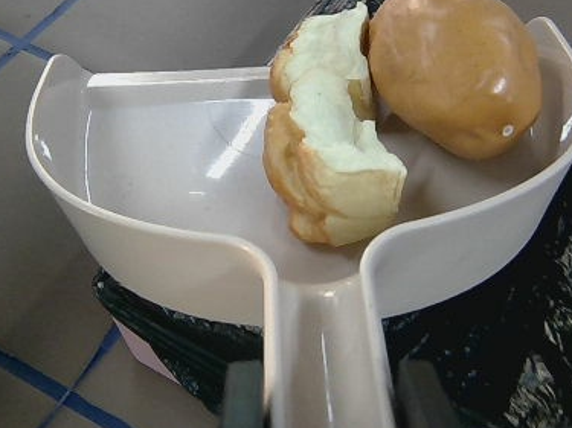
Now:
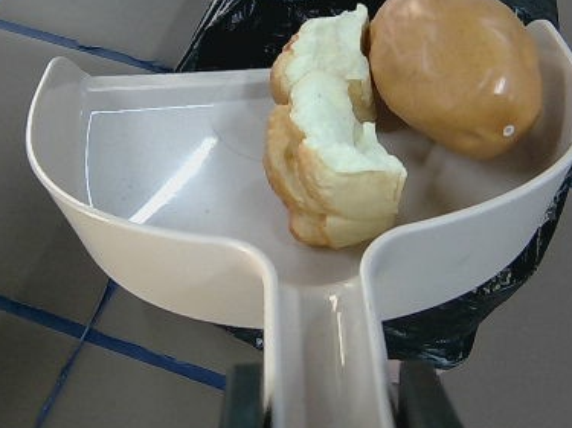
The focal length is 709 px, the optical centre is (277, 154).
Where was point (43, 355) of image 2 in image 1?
[15, 413]
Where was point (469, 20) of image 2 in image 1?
moved
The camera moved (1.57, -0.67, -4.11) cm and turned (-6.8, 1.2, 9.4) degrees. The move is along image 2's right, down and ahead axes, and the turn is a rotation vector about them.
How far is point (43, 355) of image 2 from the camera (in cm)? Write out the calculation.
Match in image 1: (15, 413)
Lens distortion: small
Without the rotation = (15, 413) rotated by (6.8, -1.2, -9.4) degrees = (46, 362)
Parallax in y = 362 − 355 = 7 px, too small to triangulate
Depth by eye ≈ 49.9 cm
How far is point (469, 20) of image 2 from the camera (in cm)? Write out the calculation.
Match in image 1: it moved, so can't triangulate
Depth by eye ≈ 28.6 cm
